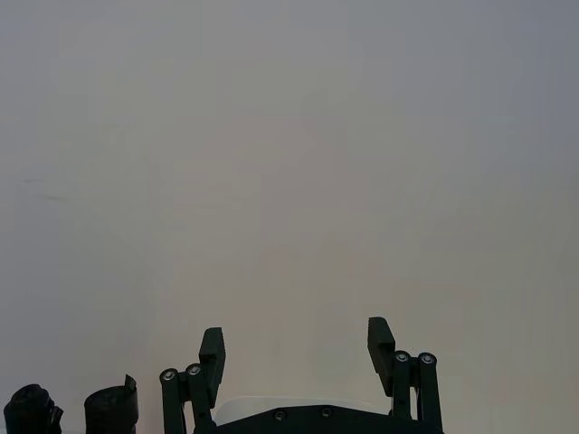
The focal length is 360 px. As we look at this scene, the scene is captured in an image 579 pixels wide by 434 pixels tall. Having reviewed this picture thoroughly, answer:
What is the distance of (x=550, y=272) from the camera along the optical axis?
16.15 inches

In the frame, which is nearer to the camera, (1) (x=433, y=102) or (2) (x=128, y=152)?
(1) (x=433, y=102)

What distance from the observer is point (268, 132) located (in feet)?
1.391

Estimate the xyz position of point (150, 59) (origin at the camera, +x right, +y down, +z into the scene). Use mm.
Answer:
(-166, -192, 428)

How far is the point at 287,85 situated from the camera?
1.358 feet

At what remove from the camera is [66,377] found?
0.505 m

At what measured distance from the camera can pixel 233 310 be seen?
1.517 feet

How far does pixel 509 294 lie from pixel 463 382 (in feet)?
0.416

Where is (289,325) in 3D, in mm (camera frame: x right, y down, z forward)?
(2, 140, 457)

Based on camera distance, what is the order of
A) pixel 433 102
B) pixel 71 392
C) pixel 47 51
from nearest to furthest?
pixel 433 102 → pixel 47 51 → pixel 71 392

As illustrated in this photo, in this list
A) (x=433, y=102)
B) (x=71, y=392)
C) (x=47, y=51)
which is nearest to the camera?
(x=433, y=102)

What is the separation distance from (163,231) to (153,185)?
6.0 cm

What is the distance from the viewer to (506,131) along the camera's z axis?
392 mm

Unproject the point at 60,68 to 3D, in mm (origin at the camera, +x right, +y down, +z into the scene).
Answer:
(-285, -188, 443)

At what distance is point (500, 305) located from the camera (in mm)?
423

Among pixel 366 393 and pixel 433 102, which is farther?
pixel 366 393

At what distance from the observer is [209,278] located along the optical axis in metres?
0.460

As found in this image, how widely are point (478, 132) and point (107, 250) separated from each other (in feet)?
1.572

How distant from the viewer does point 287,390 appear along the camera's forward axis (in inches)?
18.59

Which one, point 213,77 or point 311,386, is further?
point 311,386

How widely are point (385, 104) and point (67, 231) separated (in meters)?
0.437

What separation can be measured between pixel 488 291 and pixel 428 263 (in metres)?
0.079

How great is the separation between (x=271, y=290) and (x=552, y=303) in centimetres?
33.4
